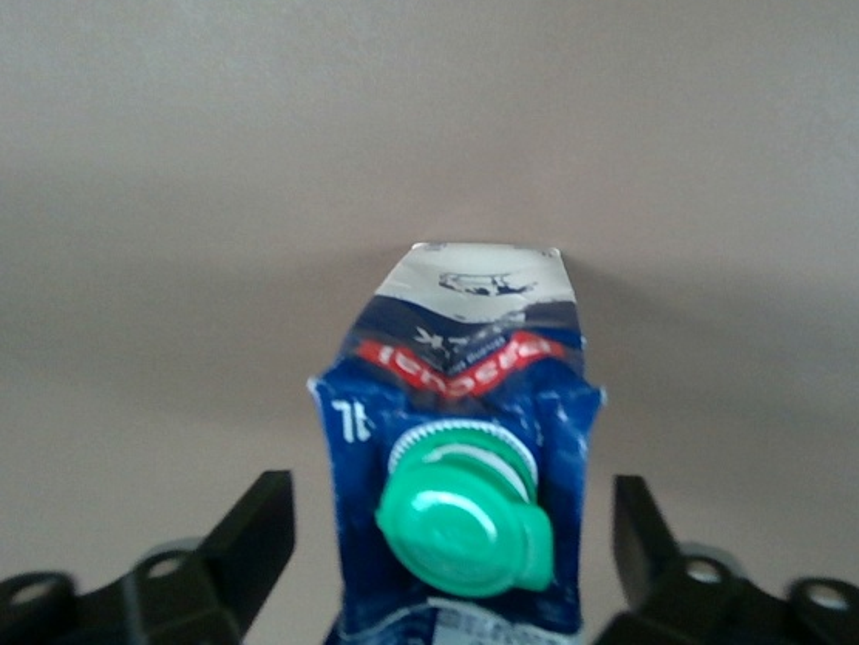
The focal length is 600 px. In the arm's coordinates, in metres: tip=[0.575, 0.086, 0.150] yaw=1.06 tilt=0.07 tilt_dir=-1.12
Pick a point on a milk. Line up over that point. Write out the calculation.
Milk: at (465, 368)
Going straight down, the gripper lands at: (459, 494)
Gap right in the image ≈ 0.003 m
Gap up in the image ≈ 0.038 m
Image right, in the arm's axes = (cos(yaw), sin(yaw)) = (cos(1.06), sin(1.06)) = (0.489, 0.872)
Image up, in the arm's axes = (-sin(yaw), cos(yaw)) = (-0.872, 0.489)
Move = gap right × image right + gap up × image up = 0.003 × (0.489, 0.872) + 0.038 × (-0.872, 0.489) = (-0.032, 0.021) m
Goal = tip + move = (0.575, 0.086) + (-0.032, 0.021) = (0.543, 0.107) m
Distance to move = √((-0.032)² + 0.021²) = 0.038 m
Lined up already (within 0.02 m)? 0.038 ≥ 0.02, so no
